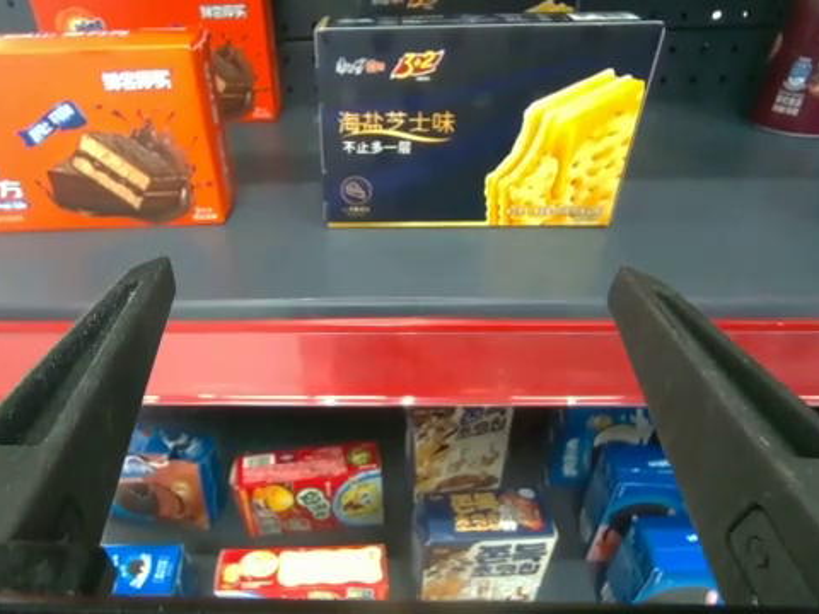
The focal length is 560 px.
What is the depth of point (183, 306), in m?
0.26
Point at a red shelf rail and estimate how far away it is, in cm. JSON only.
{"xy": [400, 360], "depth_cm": 25.8}
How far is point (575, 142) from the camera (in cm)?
28.1
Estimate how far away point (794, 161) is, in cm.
37.6
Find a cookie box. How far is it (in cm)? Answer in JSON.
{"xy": [307, 488], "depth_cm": 57.8}
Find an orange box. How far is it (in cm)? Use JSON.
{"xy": [50, 128], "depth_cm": 28.4}
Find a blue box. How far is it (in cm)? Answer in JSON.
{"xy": [171, 492], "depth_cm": 59.5}
